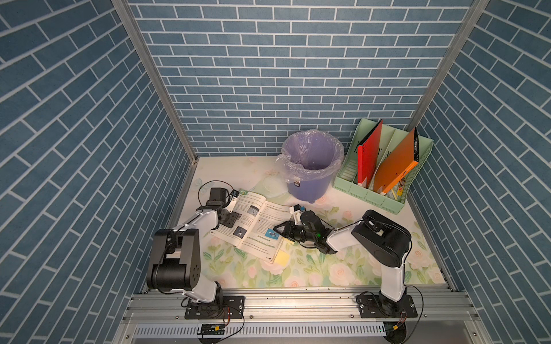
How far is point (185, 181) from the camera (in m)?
1.178
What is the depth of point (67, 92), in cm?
53.5
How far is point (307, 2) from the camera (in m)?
0.714
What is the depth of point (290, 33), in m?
0.779
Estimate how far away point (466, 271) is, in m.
0.789
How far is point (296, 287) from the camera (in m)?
0.807
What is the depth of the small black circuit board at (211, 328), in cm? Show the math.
Physical size ≈ 9.3 cm
Edge pixels: (197, 328), (225, 328)
Apparent size = 225 - 197 = 28 px
Focal length ≈ 210 px
Depth = focal length · physical size / apparent size = 210 · 9.3 / 28 = 69.8 cm
